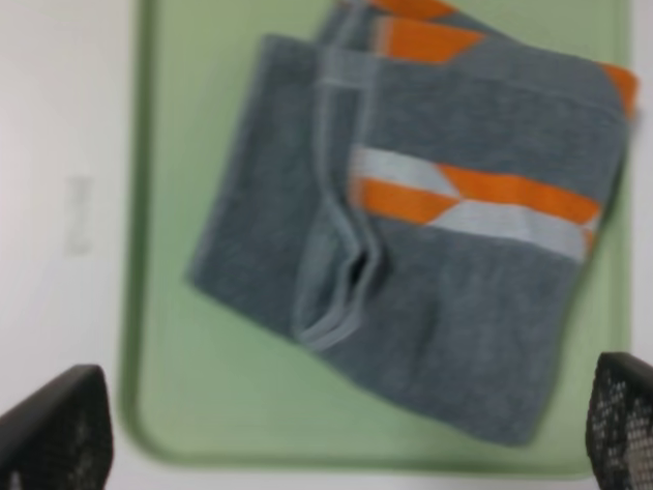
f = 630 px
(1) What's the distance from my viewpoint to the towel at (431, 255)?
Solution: The depth is 30.2 cm.
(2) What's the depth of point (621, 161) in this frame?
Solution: 35.5 cm or so.
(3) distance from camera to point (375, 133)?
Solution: Roughly 30.2 cm from the viewpoint.
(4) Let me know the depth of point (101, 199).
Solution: It's about 31.3 cm away.
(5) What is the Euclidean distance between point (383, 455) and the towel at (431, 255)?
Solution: That's roughly 10.9 cm.
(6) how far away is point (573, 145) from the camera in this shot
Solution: Somewhere near 30.9 cm.
